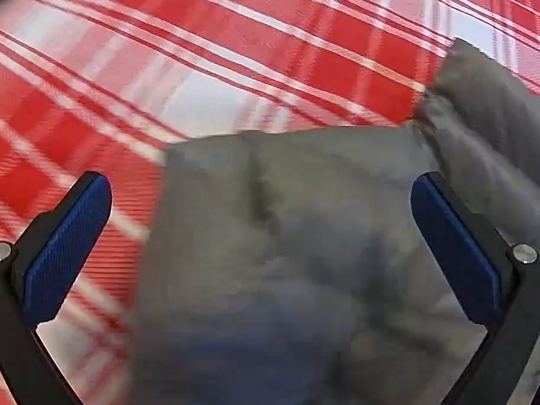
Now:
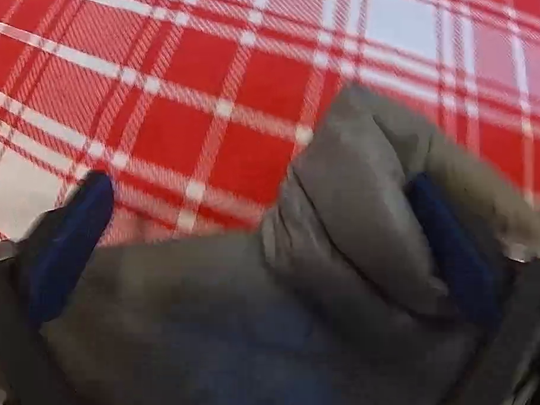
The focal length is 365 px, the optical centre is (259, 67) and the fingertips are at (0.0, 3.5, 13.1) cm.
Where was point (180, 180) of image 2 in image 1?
[343, 101]
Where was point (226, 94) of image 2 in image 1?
[368, 55]
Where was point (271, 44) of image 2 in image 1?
[394, 30]
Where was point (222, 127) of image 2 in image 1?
[368, 74]
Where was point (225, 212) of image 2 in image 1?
[374, 124]
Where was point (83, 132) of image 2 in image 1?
[266, 64]
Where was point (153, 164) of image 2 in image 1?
[323, 90]
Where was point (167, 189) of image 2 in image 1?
[335, 106]
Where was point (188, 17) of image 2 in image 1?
[338, 4]
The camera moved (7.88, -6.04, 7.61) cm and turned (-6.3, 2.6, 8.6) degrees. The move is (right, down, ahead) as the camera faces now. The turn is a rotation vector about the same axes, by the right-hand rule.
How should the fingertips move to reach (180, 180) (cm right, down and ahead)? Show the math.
Match in image 1: (343, 101)
Lens distortion: small
Without the rotation = (343, 101) rotated by (6.3, -2.6, -8.6) degrees = (327, 49)
Parallax in x = 327 − 180 = 147 px
Pixels from centre = 327 − 259 = 68 px
Depth = (focal length × move right − pixels from centre × move ahead) / parallax = (365 × 7.88 − 68 × 7.61) / 147 = (2876.2 − 517.48) / 147 = 2358.72 / 147 = 16.0 cm
Right of the camera ≈ -3.7 cm
Down from the camera ≈ 5.2 cm
From the fingertips = (right, down, depth) − fingertips = (-3.7, 5.2, 16.0) − (0.0, 3.5, 13.1) = (-3.7, 1.7, 2.9) cm
Between the fingers? no
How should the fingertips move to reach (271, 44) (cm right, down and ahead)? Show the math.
Match in image 1: (394, 30)
Lens distortion: too large to triangulate
Estimated depth ≈ 19.2 cm
Right of the camera = (x − centre x) × depth / focal length = (271 − 259) × 19.2 / 365 = 0.6 cm
Down from the camera = (y − centre y) × depth / focal length = (44 − 67) × 19.2 / 365 = -1.2 cm
From the fingertips = (right, down, depth) − fingertips = (0.6, -1.2, 19.2) − (0.0, 3.5, 13.1) = (0.6, -4.7, 6.1) cm
Between the fingers? no
